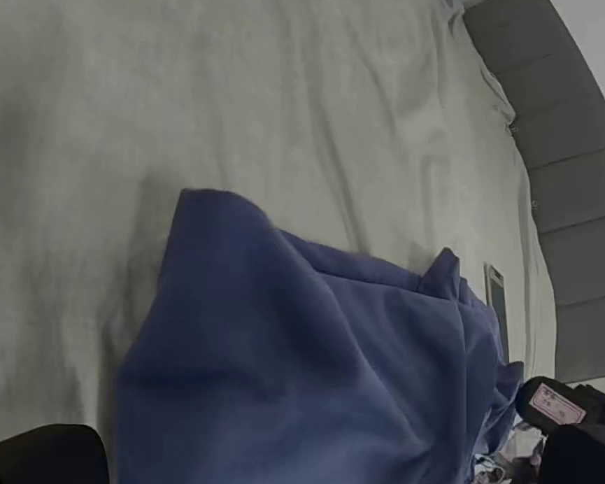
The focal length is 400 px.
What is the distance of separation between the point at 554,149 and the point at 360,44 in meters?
0.699

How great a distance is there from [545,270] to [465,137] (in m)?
0.390

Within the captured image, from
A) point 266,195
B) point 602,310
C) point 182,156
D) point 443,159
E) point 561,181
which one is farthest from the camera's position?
point 561,181

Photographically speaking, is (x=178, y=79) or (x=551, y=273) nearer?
(x=178, y=79)

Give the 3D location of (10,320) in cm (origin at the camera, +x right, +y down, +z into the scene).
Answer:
(-8.8, 2.4, 9.8)

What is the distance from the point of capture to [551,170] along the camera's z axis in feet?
2.573

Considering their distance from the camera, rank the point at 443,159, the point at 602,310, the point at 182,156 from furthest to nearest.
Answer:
the point at 602,310
the point at 443,159
the point at 182,156

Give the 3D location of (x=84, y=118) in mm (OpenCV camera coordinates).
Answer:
(-81, -45, 129)

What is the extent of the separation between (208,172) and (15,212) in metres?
0.087

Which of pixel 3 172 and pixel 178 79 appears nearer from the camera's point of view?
pixel 3 172

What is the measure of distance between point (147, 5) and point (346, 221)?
0.571 ft

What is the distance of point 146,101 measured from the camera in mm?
153

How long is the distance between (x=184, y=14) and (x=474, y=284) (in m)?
0.428

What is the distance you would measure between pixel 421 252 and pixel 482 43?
0.950 metres

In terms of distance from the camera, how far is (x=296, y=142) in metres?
0.231

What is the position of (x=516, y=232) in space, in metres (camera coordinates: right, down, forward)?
(0.416, -0.017, 0.701)

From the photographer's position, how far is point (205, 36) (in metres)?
0.186

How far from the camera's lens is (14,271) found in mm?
101

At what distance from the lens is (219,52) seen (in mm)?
193

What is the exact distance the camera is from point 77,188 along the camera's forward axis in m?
0.123

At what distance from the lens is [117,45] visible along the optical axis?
0.473 feet

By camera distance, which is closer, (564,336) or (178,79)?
(178,79)

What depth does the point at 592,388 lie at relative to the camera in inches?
9.39
